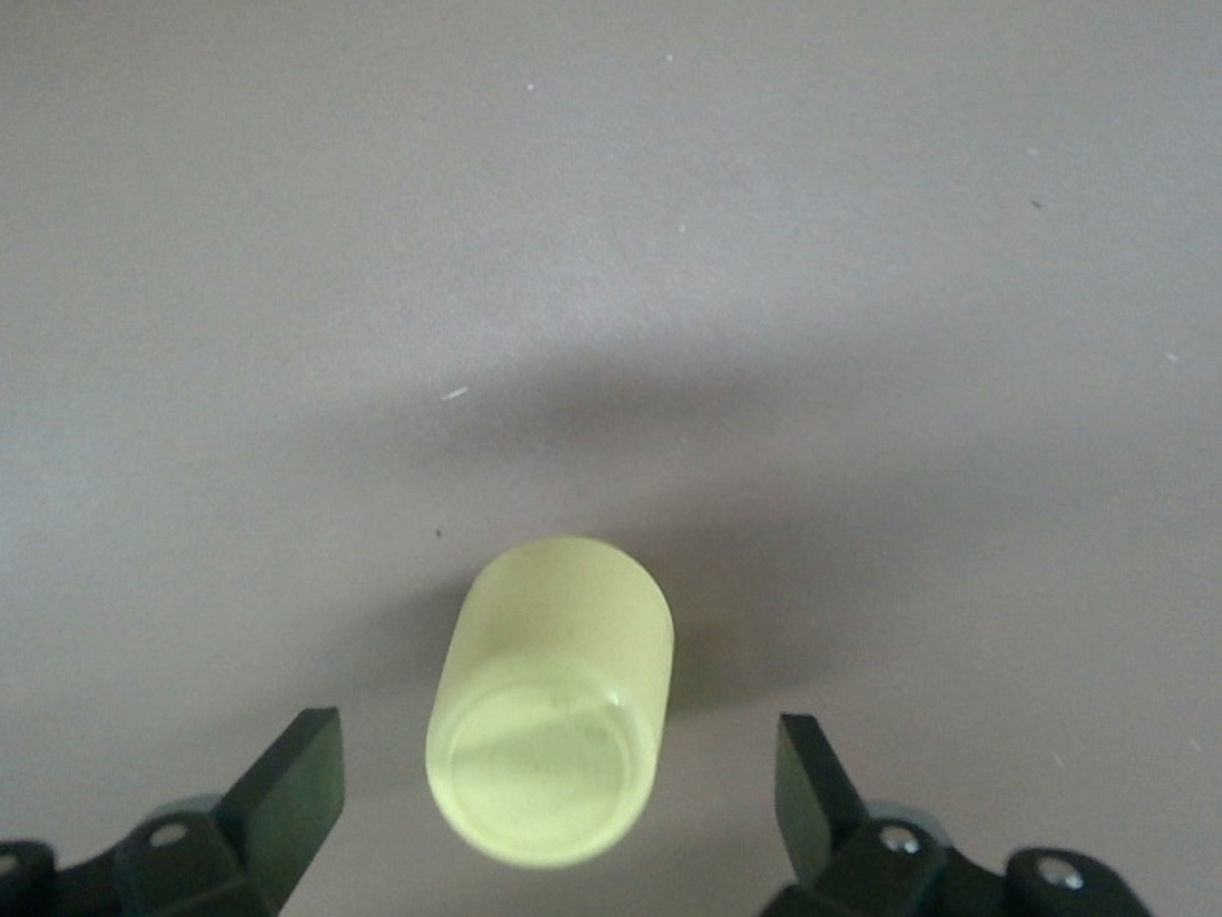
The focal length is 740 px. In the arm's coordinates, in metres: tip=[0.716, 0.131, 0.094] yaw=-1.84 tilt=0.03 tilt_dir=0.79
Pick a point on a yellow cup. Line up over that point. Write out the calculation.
Yellow cup: pixel (550, 702)
Going straight down, the gripper lands at: (569, 714)
Offset right in the picture ≈ -0.005 m
Offset up in the picture ≈ 0.003 m
Picture right, in the arm's axes = (cos(yaw), sin(yaw)) = (cos(-1.84), sin(-1.84)) = (-0.266, -0.964)
Picture up, in the arm's axes = (-sin(yaw), cos(yaw)) = (0.964, -0.266)
Move = offset right · picture right + offset up · picture up = -0.005 · (-0.266, -0.964) + 0.003 · (0.964, -0.266) = (0.004, 0.004) m
New position = tip + move = (0.716, 0.131) + (0.004, 0.004) = (0.720, 0.135) m
Distance to move = √(0.004² + 0.004²) = 0.006 m
Lined up already (within 0.02 m)? 0.006 < 0.02, so yes
